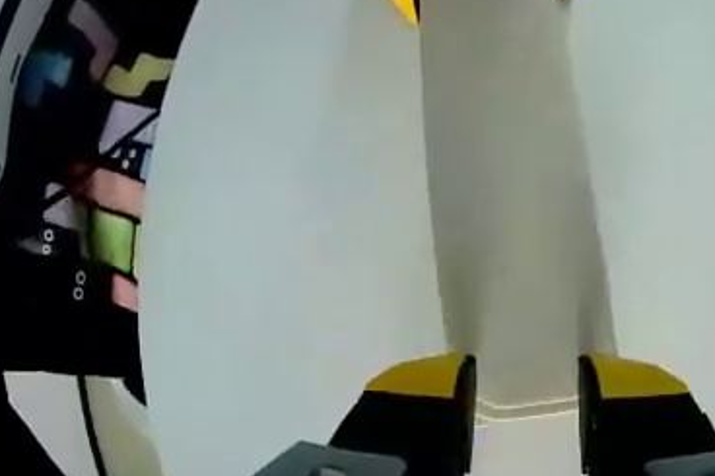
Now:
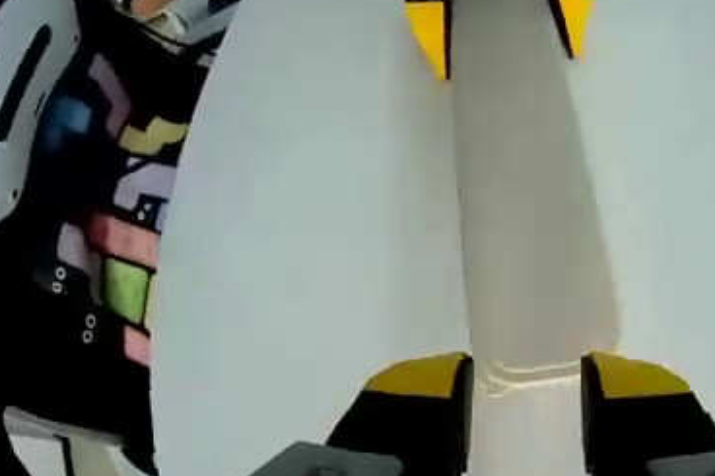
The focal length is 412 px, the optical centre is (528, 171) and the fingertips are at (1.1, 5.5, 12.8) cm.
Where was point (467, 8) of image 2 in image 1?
out of view
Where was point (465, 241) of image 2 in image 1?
[434, 213]
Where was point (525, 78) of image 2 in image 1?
[507, 22]
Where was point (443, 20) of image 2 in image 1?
out of view
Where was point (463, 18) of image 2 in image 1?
out of view
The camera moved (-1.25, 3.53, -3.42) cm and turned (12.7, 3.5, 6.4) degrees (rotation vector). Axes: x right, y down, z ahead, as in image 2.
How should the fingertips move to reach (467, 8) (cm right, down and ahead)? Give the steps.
Match in image 1: out of view, so can't triangulate
Depth by eye ≈ 22.8 cm
Right of the camera ≈ -3.6 cm
Down from the camera ≈ -9.6 cm
Offset = (right, down, depth) - fingertips = (-3.6, -9.6, 22.8) - (1.1, 5.5, 12.8) = (-4.7, -15.1, 10.0) cm
Between the fingers? no
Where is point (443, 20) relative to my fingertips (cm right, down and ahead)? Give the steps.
Match in image 1: out of view, so can't triangulate
Depth by eye ≈ 19.9 cm
Right of the camera ≈ -4.4 cm
Down from the camera ≈ -7.8 cm
Offset = (right, down, depth) - fingertips = (-4.4, -7.8, 19.9) - (1.1, 5.5, 12.8) = (-5.5, -13.3, 7.1) cm
Between the fingers? no
